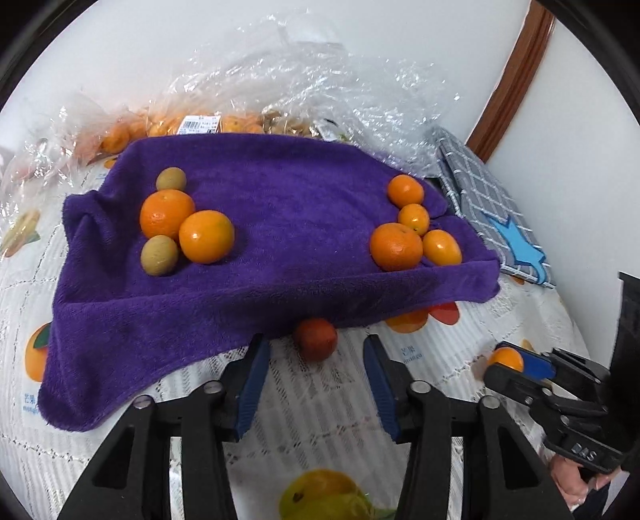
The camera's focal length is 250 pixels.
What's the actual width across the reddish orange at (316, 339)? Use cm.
Maybe 2.2 cm.
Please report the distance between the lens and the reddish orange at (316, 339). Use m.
The reddish orange at (316, 339) sits about 0.118 m away.
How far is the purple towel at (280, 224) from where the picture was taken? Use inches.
Close to 7.4 in.
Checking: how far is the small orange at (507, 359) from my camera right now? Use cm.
The depth is 12.3 cm.
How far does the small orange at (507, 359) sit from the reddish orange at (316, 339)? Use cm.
approx 13.3 cm
